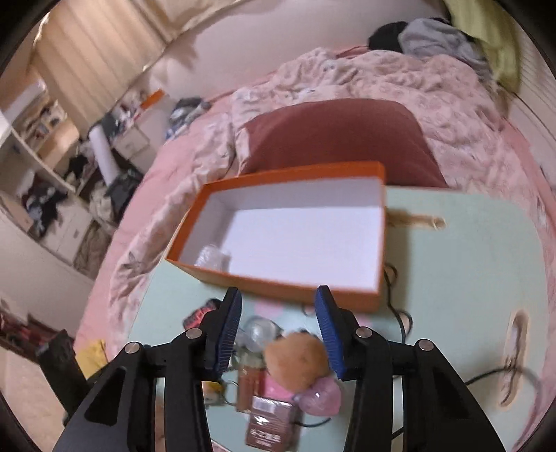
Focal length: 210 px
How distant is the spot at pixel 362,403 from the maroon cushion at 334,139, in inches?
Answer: 10.8in.
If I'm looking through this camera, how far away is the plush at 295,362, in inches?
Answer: 6.1in.
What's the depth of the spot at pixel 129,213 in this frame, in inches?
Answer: 36.2in.
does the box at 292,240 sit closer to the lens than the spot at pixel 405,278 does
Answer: No.
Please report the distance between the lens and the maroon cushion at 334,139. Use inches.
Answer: 9.9in.
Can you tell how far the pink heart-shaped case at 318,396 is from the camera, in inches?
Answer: 5.6in.
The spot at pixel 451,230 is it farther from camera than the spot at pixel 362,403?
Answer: Yes.
